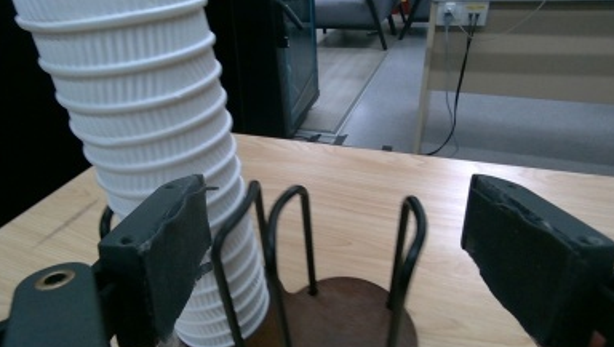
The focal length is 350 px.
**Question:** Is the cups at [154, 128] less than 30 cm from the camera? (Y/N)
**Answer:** Y

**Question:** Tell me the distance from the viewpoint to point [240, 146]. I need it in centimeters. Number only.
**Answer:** 53.1

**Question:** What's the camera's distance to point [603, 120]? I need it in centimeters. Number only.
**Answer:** 184.0

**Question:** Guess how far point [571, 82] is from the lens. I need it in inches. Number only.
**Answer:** 51.1

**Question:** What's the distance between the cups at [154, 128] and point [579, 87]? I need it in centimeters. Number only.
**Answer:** 161.2

